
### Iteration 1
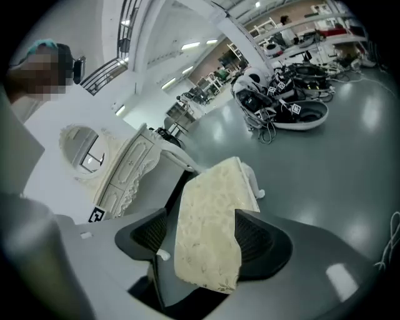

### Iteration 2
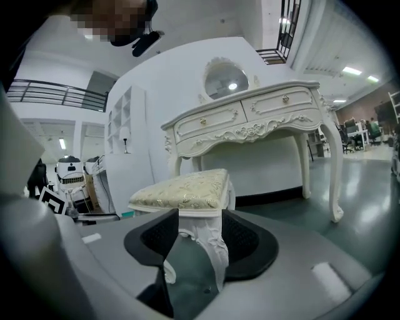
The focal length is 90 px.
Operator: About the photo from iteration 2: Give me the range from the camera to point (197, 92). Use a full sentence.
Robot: From the look of it, point (197, 92) is 0.88 m from the camera.
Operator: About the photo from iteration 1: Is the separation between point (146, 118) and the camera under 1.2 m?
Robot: No
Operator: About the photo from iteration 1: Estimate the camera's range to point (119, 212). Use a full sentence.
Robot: The camera's distance to point (119, 212) comes out to 0.50 m.
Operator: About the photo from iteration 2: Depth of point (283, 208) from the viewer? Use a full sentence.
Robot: Point (283, 208) sits 0.55 m from the camera.
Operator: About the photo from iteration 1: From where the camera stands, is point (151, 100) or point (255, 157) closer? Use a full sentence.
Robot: Weighing point (151, 100) against point (255, 157) for camera distance, the nearer is point (255, 157).
